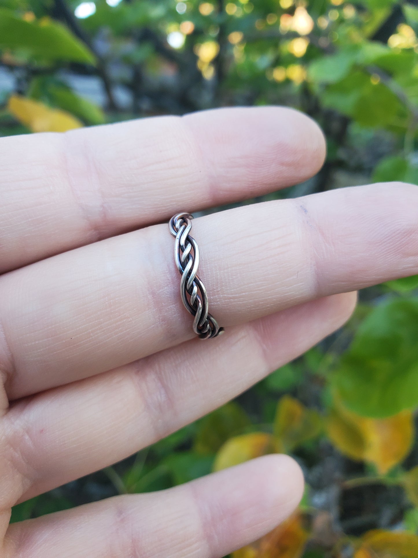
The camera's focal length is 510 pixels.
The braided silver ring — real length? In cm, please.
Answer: 1.9 cm
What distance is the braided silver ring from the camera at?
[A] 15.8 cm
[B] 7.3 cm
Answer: [B] 7.3 cm
